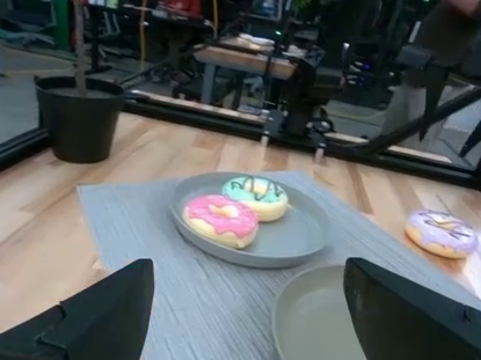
left or right to line up w/ the yellow-green donut seen at 256,197?
A) right
B) left
Answer:
A
Gripper pointing at the pink donut seen at 218,218 with under 0.05 m of offset from its axis?
A) Yes
B) No
Answer:
B
